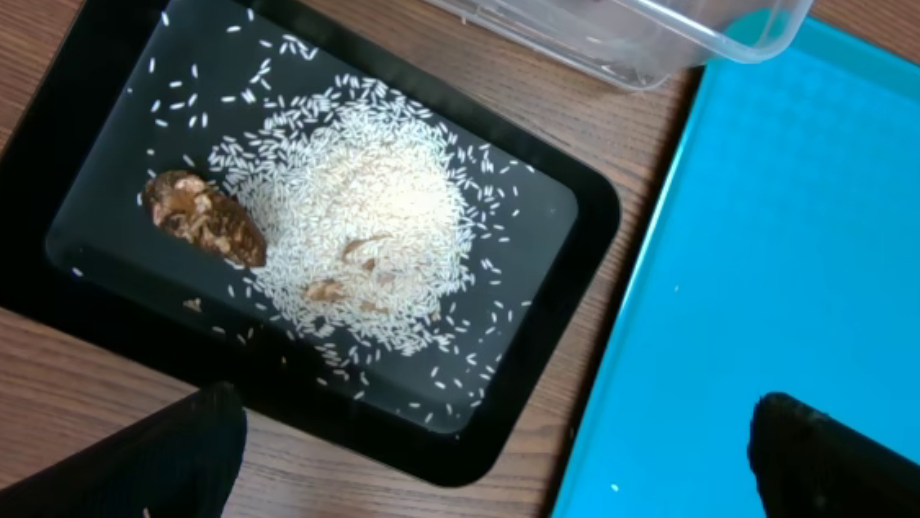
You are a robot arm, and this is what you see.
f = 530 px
By how much, and which way, is the black tray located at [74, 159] off to the side of the gripper (cm)? -> left by 21.3 cm
Project the fingertip-to-black tray vector onto the approach axis: how long is it (cm)? -> 17.9 cm
